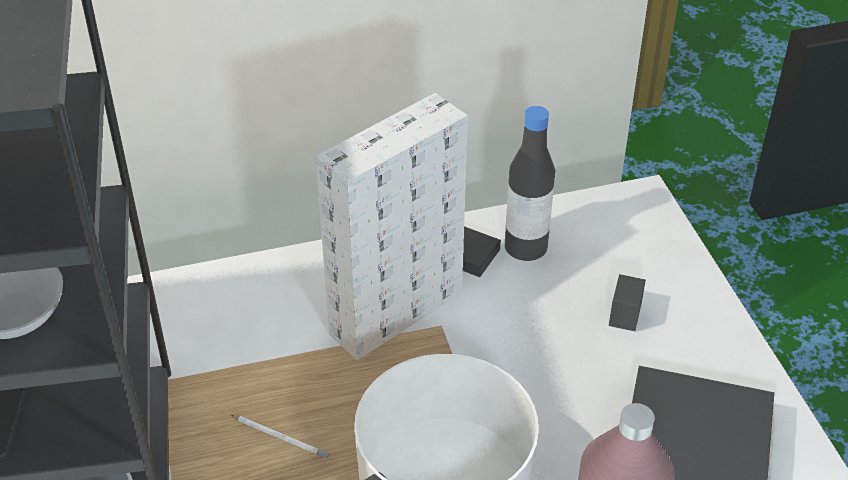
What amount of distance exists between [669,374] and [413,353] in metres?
0.319

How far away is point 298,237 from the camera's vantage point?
1.894m

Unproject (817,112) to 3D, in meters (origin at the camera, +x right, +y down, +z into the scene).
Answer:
(0.834, -0.270, 2.626)

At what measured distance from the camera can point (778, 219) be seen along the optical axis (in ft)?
9.269

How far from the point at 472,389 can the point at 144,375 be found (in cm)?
37.6

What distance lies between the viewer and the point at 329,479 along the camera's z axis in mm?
1431

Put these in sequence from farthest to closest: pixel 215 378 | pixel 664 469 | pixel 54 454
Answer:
pixel 215 378 → pixel 54 454 → pixel 664 469

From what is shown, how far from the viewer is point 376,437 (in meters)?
1.445

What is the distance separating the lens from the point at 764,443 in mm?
1419

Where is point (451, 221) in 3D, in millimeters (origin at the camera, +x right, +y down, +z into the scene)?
(34, -23, 1535)

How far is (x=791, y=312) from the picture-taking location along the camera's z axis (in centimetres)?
261.7

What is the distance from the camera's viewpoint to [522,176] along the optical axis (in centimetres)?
159.5

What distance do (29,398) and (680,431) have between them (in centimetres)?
72.4

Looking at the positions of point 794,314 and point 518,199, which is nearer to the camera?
point 518,199

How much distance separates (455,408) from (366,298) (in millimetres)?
170

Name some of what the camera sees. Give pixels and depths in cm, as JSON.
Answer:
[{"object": "block", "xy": [627, 302], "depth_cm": 156.8}, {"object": "pencil", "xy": [282, 436], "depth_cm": 146.6}]

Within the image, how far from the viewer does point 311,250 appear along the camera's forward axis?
170.4 cm

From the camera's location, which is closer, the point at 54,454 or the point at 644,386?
the point at 54,454
